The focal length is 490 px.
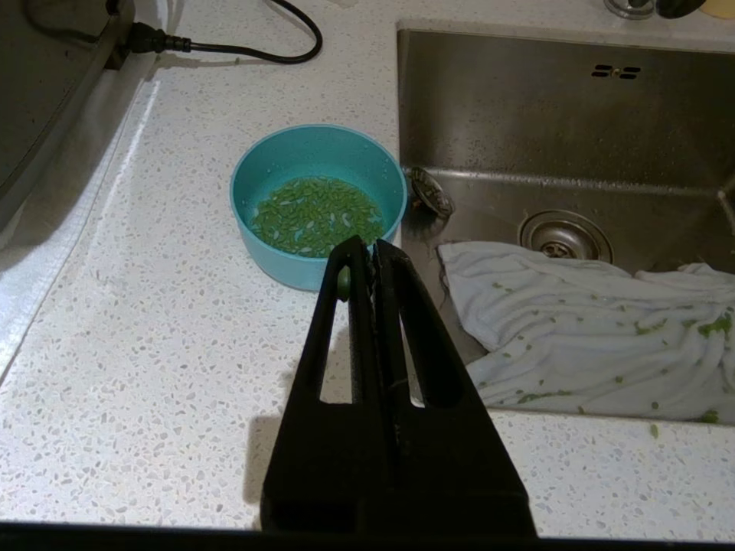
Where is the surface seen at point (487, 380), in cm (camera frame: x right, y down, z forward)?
(11.3, 10.0, 48.1)

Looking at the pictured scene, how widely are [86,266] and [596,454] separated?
1.084 feet

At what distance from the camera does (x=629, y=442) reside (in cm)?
28.9

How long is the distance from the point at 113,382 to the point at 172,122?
210 millimetres

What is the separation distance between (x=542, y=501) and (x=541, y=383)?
0.762ft

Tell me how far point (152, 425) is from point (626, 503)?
25.8 cm

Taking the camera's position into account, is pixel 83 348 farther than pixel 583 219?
No

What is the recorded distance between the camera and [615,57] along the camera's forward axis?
0.518 metres

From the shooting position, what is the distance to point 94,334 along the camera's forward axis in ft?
0.936

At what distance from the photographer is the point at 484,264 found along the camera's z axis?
1.842 feet

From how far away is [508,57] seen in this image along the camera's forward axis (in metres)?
0.513

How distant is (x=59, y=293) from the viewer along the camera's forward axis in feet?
0.972

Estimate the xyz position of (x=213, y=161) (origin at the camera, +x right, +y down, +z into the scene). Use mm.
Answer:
(-116, -87, 361)

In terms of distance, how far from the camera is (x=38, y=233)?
31.4cm

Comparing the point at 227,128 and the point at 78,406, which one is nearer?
the point at 78,406

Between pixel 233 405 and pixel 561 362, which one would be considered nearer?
pixel 233 405

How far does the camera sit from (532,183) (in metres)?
0.647
